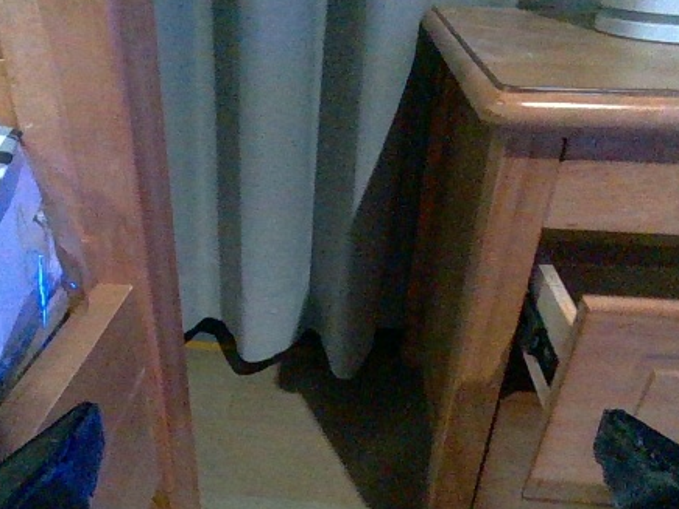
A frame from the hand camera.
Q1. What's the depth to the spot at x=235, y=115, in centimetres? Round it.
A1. 73 cm

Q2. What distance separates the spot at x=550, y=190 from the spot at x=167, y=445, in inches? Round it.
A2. 12 in

